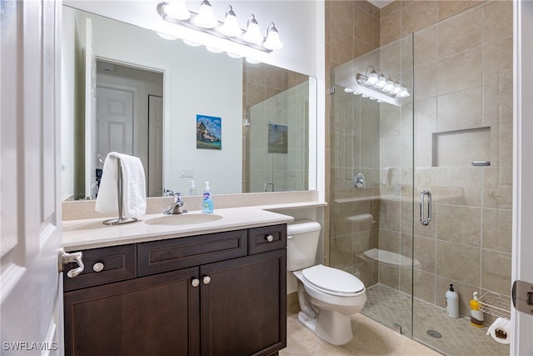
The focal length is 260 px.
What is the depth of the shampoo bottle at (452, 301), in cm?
199.5
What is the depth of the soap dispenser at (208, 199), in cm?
167.6
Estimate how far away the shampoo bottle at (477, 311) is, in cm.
186.7
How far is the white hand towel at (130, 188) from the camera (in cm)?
126.3
